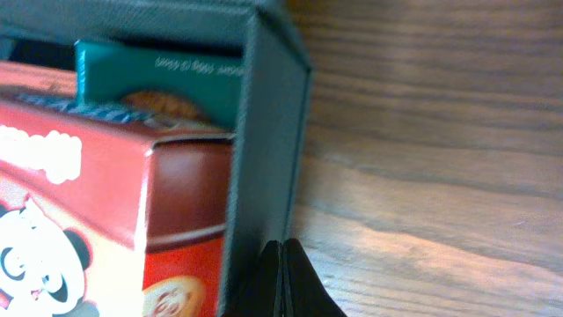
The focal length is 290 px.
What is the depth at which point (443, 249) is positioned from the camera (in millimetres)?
132

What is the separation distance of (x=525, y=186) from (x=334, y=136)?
83mm

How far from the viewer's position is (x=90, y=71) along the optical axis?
0.340ft

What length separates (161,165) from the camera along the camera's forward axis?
58 mm

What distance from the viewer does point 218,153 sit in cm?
6.8

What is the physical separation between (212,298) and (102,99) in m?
0.080

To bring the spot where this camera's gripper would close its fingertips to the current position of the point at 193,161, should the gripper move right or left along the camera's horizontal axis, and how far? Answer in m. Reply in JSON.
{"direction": "left", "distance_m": 0.019}

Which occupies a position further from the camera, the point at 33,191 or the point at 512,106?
the point at 512,106

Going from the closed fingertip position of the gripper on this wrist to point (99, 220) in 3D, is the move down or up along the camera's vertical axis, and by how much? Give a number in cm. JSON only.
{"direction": "up", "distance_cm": 2.1}

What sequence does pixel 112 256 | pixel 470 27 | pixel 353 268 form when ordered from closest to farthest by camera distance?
pixel 112 256 < pixel 470 27 < pixel 353 268

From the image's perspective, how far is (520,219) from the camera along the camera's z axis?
0.404 ft

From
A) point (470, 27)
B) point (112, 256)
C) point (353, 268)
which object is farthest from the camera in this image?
point (353, 268)

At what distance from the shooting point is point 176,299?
0.216ft

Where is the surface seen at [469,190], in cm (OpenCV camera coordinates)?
(8.5, 1.5, 12.6)

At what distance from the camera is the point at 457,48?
4.66 inches

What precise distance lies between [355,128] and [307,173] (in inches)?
1.23

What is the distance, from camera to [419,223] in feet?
0.435

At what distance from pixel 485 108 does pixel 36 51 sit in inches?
8.41

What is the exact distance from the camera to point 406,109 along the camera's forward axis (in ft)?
0.414

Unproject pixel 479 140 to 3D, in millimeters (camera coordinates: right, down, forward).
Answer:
(87, -7, 122)

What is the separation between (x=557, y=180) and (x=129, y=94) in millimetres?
174

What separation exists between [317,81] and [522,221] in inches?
4.30

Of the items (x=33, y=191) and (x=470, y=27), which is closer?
(x=33, y=191)

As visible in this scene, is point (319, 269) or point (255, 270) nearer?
point (255, 270)

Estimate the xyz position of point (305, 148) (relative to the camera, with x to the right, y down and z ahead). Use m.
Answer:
(0.013, -0.004, 0.138)

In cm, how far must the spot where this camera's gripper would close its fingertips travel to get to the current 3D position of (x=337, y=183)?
5.6

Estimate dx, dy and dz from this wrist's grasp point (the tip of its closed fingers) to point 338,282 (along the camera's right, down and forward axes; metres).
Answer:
(0.031, 0.029, 0.051)
